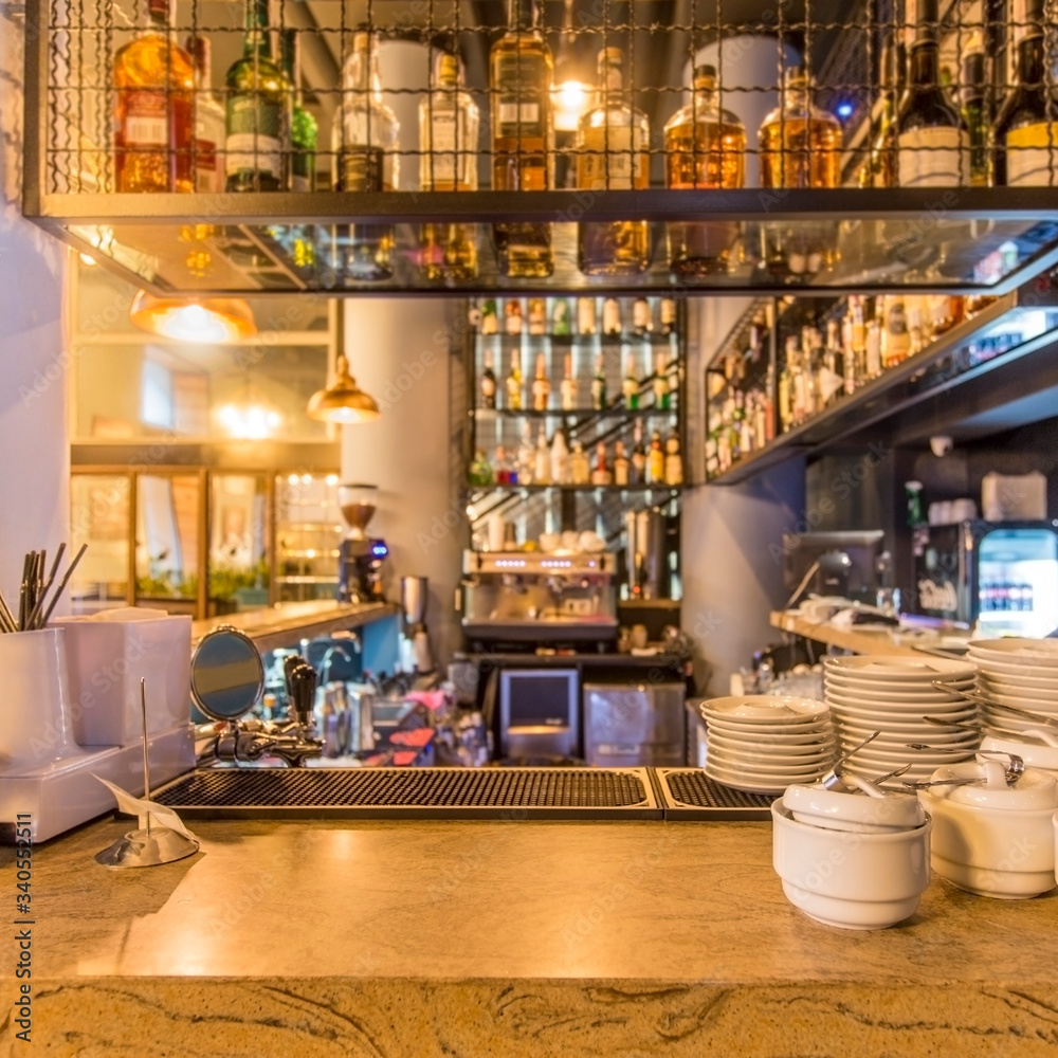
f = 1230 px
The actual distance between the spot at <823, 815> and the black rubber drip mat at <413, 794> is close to 0.55 m.
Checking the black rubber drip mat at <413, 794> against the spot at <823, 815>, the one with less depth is the spot at <823, 815>.
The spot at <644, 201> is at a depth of 1.51 m.
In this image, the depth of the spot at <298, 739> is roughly 1.67 m.
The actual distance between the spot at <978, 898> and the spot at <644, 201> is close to 0.88 m.
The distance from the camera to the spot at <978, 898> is 1.23 m.
